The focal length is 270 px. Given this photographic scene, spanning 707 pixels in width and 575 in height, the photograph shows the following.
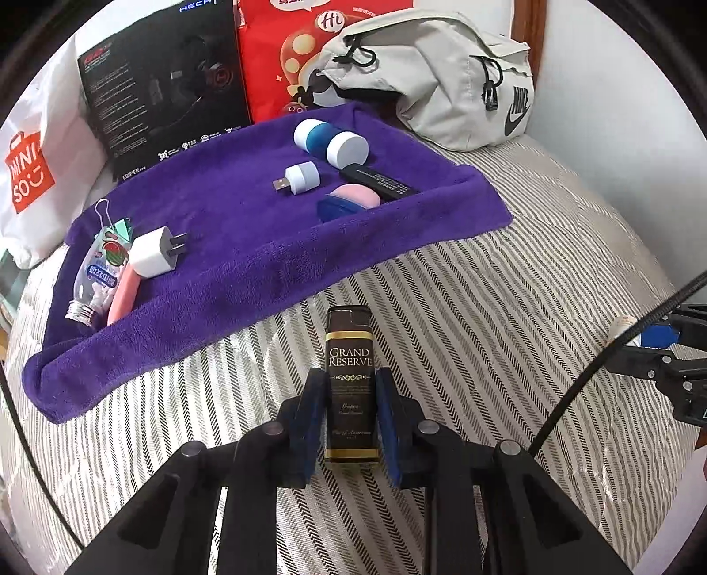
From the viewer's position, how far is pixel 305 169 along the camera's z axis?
0.610 feet

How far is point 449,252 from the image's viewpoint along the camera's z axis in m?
0.169

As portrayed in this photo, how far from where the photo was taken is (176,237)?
0.160 m

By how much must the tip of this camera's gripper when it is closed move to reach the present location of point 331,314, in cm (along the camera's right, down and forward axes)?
(-0.9, -3.1, 0.5)

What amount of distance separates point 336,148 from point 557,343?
21.6 centimetres

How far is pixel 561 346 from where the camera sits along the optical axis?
130mm

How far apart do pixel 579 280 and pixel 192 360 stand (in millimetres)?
280

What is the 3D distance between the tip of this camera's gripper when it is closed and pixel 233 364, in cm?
6.0

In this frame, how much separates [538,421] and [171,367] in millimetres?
204

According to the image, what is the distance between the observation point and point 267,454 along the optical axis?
0.067m

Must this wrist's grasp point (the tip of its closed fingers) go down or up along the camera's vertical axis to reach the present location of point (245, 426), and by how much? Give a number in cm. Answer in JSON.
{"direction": "down", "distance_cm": 2.2}

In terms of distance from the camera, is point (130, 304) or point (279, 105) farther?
point (279, 105)

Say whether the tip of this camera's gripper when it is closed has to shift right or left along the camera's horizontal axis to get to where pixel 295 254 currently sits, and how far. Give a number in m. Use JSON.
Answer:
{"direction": "left", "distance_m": 0.026}

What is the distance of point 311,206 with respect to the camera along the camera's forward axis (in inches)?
7.53

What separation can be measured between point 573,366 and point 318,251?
0.167m

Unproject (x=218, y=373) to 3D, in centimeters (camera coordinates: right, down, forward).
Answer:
(-6.9, 3.5, 12.8)

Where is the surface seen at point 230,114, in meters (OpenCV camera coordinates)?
(-0.153, -0.248, 0.260)

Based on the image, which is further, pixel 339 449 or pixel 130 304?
pixel 130 304

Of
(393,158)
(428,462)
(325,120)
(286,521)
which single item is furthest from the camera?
(325,120)

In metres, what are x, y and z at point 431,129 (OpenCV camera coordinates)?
(0.093, -0.200, 0.249)

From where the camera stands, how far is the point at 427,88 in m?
0.209

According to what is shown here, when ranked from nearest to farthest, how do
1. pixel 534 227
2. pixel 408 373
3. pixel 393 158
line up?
pixel 408 373
pixel 534 227
pixel 393 158

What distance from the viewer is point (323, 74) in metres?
0.240

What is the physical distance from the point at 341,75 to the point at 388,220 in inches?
8.66

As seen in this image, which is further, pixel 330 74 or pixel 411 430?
pixel 330 74

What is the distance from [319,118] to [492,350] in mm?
280

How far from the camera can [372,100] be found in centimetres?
26.3
